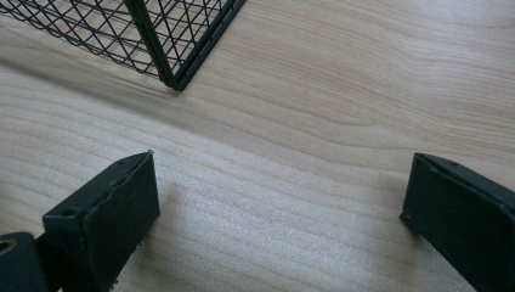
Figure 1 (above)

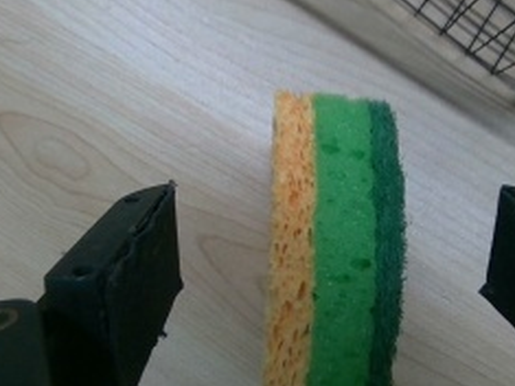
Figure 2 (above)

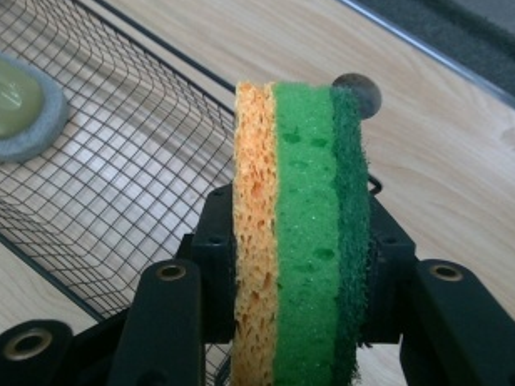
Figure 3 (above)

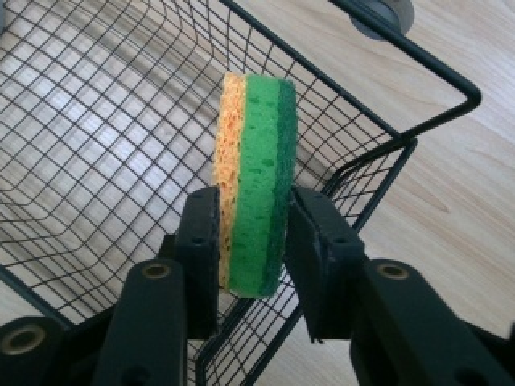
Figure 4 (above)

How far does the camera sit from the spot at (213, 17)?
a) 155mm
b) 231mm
b)
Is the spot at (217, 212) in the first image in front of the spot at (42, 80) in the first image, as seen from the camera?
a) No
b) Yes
b)
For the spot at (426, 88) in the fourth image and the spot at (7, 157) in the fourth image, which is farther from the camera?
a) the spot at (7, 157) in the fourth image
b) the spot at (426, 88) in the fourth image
b)
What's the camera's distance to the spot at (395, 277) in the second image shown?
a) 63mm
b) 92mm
b)
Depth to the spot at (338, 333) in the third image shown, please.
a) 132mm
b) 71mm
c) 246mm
b)
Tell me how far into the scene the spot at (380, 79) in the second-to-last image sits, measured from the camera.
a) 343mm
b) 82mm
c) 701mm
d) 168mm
a)
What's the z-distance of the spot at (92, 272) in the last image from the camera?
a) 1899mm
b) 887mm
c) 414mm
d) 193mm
d)
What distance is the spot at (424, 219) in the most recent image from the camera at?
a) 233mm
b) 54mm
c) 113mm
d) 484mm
a)
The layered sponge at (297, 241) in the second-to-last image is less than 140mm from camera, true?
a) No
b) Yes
b)
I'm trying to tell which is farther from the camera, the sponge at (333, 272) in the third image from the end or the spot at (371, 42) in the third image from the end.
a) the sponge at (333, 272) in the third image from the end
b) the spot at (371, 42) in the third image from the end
b)
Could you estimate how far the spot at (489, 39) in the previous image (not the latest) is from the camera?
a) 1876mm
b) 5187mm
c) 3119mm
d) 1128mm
d)
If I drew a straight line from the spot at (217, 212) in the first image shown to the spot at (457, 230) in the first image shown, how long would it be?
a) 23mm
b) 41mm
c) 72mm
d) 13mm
c)
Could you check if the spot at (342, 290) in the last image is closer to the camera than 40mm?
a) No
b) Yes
a)
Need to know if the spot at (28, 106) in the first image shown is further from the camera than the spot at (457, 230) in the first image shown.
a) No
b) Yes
b)
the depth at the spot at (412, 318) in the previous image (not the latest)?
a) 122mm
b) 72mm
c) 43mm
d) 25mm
b)
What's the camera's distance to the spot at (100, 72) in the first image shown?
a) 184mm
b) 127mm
b)
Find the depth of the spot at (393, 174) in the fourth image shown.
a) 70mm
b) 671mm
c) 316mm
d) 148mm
d)
